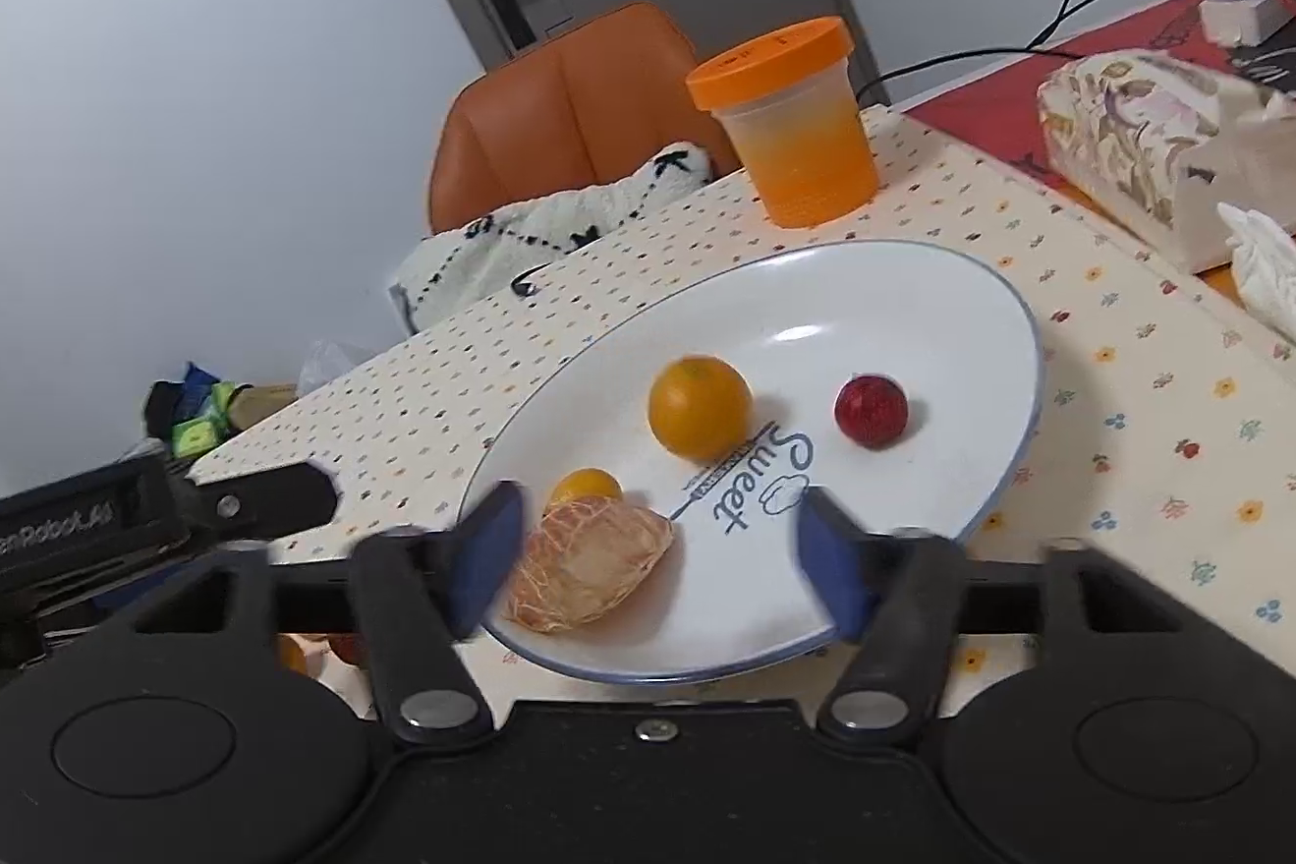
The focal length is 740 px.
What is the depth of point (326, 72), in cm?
159.4
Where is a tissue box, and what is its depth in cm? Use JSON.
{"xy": [1156, 136], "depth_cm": 22.4}
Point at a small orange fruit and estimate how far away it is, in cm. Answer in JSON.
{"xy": [698, 402], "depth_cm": 26.1}
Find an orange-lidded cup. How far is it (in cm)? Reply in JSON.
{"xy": [780, 91], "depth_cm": 38.9}
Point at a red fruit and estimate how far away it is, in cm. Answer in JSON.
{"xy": [873, 407], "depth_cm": 23.0}
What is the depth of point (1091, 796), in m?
0.040
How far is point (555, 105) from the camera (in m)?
1.010
